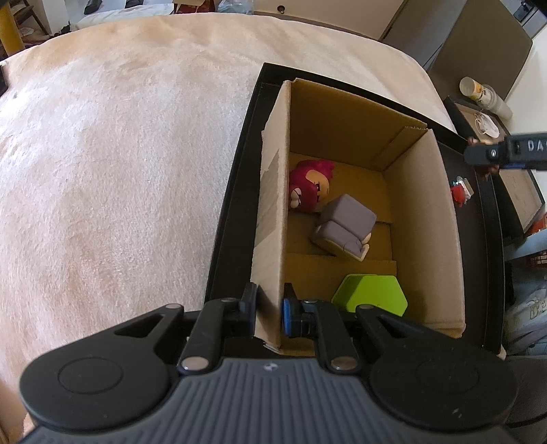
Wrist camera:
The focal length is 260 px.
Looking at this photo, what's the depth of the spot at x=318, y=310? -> 9.2 centimeters
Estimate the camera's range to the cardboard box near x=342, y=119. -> 20.7 centimeters
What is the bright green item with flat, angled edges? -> It appears to be a bright green block with a polygonal face.
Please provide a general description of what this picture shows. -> A black gripper is positioned over an open cardboard box containing several small objects, which rests on a black surface beside a pale, fuzzy covering.
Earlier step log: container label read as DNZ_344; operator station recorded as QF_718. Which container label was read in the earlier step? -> DNZ_344
